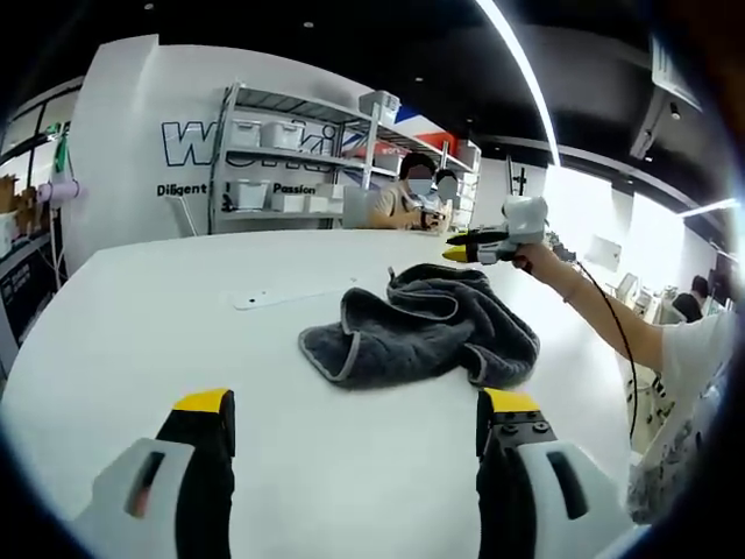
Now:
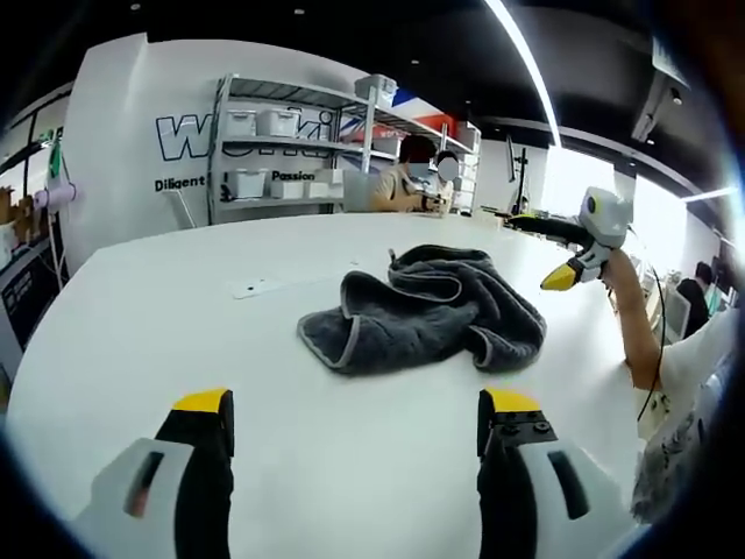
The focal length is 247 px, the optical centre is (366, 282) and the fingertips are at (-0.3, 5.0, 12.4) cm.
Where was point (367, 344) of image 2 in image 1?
[366, 359]
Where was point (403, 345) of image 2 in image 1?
[401, 360]
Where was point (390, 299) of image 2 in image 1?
[389, 317]
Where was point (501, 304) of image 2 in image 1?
[495, 323]
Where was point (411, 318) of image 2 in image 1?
[408, 335]
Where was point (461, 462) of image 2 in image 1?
[459, 471]
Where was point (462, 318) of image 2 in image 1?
[458, 336]
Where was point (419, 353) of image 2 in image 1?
[416, 368]
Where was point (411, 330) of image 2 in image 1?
[409, 346]
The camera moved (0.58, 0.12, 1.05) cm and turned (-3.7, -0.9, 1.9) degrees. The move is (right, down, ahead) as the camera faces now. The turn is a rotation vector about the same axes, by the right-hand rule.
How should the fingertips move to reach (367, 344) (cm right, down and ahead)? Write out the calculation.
Match in image 1: (366, 359)
Lens distortion: small
With the camera's turn undone = (366, 359) rotated by (3.7, 0.9, -1.9) degrees = (372, 342)
Parallax in x = 372 − 367 = 5 px, too small to triangulate
Depth by eye ≈ 22.7 cm
Right of the camera ≈ 0.1 cm
Down from the camera ≈ 5.9 cm
Offset = (right, down, depth) − fingertips = (0.1, 5.9, 22.7) − (-0.3, 5.0, 12.4) = (0.4, 0.9, 10.3) cm
Between the fingers? no
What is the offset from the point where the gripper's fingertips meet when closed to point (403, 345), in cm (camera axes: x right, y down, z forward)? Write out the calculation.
Match in image 1: (401, 360)
Lens distortion: small
With the camera's turn undone = (401, 360) rotated by (3.7, 0.9, -1.9) degrees = (407, 342)
Parallax in x = 407 − 403 = 4 px, too small to triangulate
Depth by eye ≈ 23.9 cm
Right of the camera ≈ 3.7 cm
Down from the camera ≈ 6.3 cm
Offset = (right, down, depth) − fingertips = (3.7, 6.3, 23.9) − (-0.3, 5.0, 12.4) = (4.0, 1.3, 11.5) cm
Between the fingers? no
